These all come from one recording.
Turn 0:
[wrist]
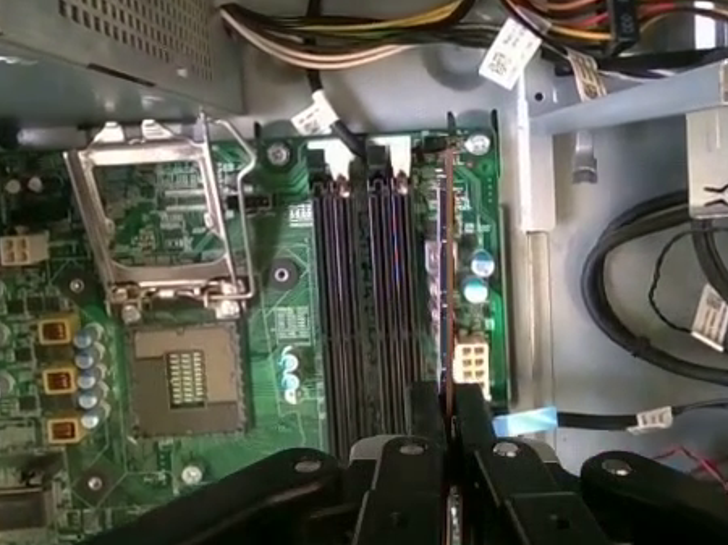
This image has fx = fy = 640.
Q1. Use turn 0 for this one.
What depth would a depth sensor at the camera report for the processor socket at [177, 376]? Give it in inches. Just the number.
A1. 9.2

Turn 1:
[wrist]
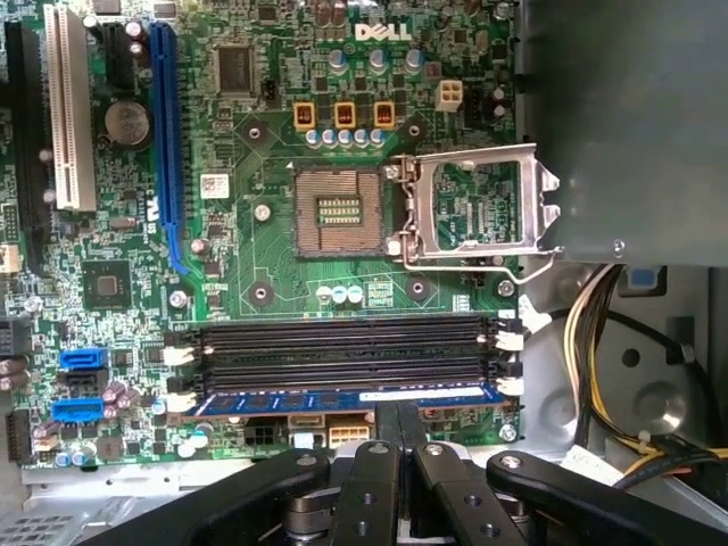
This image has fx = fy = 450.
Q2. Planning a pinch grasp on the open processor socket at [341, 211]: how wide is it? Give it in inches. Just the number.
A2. 1.6

